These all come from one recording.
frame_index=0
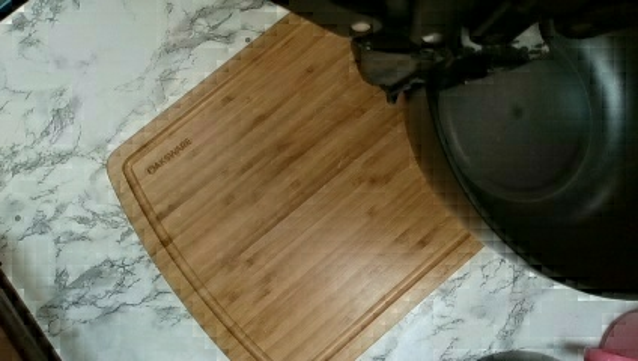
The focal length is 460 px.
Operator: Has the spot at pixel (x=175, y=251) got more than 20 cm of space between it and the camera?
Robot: Yes.
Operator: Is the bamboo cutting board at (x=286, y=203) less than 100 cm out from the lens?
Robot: Yes.
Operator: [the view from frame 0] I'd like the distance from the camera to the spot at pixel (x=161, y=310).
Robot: About 43.8 cm.
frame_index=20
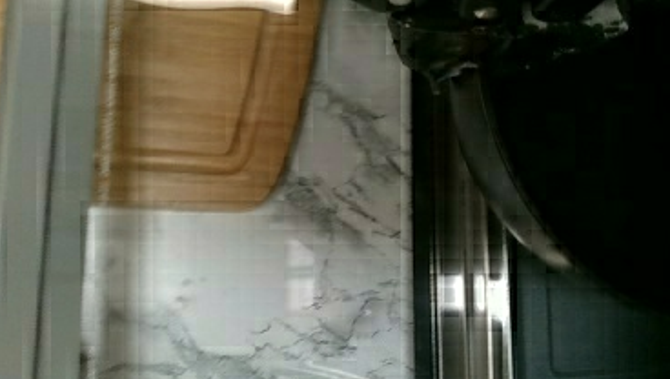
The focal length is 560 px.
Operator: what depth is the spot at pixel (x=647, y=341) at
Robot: About 26.0 cm.
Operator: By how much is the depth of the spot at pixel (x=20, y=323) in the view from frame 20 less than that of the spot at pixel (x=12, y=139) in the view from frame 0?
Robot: 31.8 cm.
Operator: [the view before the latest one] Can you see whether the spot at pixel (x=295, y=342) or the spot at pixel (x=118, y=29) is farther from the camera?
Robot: The spot at pixel (x=118, y=29).
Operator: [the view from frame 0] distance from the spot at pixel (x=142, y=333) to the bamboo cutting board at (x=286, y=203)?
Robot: About 18.1 cm.
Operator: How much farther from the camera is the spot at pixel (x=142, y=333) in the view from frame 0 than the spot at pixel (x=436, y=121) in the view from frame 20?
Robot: 19.5 cm.
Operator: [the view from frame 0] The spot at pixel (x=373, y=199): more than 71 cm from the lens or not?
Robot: No.
